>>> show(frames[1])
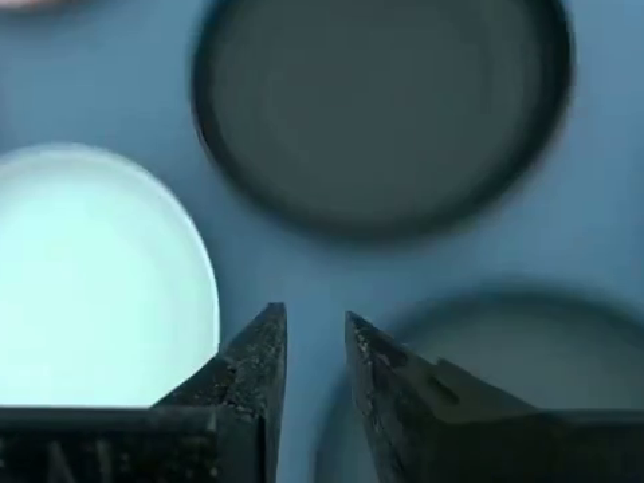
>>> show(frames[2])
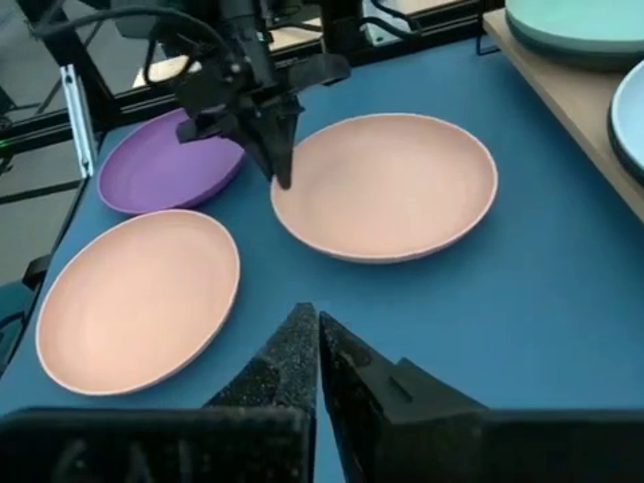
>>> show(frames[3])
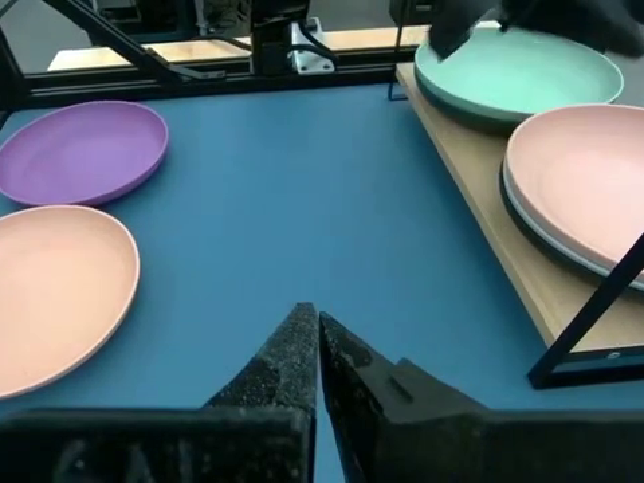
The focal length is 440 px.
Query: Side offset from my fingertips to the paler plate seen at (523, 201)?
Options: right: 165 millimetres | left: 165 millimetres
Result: right: 165 millimetres
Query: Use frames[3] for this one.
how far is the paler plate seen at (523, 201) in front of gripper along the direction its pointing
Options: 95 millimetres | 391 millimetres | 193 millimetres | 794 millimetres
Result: 193 millimetres
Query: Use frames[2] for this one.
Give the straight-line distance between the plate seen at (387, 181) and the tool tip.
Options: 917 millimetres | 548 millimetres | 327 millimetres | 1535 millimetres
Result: 327 millimetres
